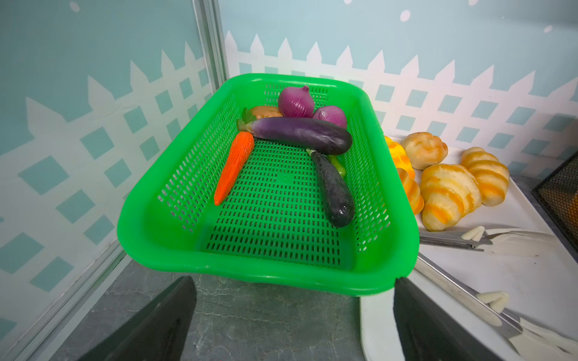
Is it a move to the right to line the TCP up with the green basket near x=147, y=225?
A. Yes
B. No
B
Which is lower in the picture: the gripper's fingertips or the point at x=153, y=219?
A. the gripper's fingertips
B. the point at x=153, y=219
A
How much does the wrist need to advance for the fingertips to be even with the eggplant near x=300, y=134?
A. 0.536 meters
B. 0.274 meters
B
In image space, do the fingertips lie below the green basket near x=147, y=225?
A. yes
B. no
A
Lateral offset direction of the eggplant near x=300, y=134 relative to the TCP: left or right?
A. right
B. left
A
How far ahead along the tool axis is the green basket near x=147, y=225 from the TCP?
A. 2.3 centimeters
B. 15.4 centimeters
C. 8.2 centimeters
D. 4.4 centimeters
C
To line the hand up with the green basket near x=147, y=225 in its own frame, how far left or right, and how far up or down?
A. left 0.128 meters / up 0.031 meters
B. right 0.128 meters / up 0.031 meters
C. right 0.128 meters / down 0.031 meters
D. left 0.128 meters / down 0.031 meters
D
